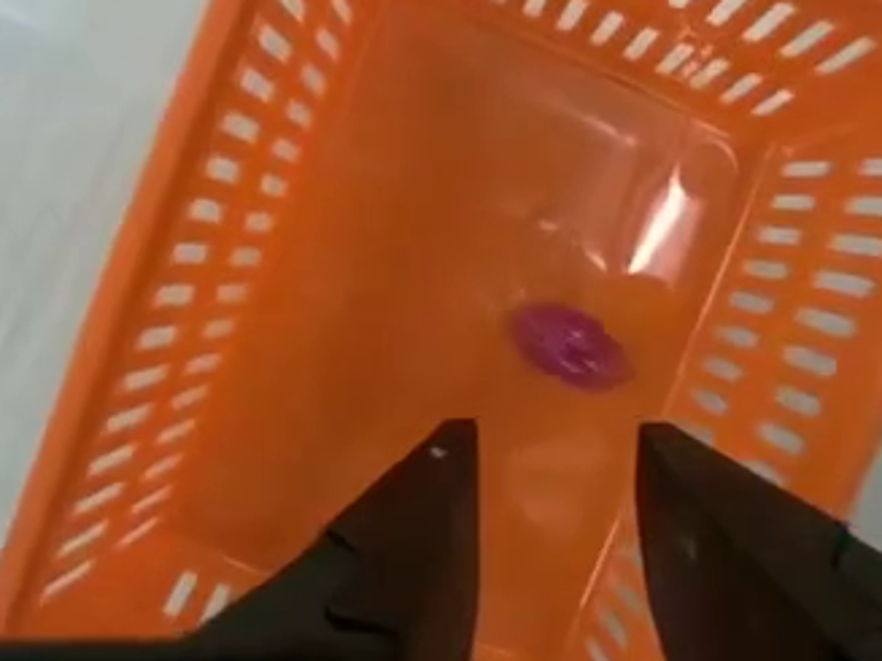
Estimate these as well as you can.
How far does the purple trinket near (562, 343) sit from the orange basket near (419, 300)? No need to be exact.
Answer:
3 cm
